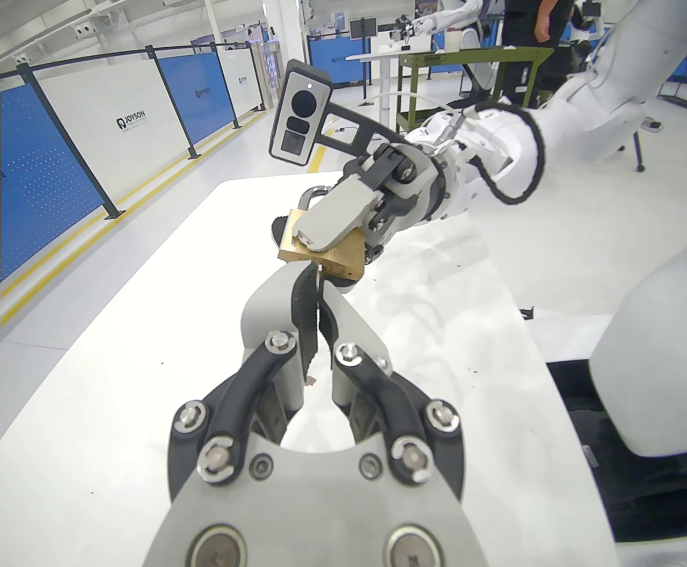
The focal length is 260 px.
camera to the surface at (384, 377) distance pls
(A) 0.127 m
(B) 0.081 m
(B)
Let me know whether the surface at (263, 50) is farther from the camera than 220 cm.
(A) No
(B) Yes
(B)
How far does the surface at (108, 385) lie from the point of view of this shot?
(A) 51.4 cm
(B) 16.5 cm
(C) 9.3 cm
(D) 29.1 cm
(D)
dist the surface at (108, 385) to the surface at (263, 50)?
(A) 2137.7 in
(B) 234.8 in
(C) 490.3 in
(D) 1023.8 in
(B)
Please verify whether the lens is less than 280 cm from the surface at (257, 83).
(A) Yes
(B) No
(B)
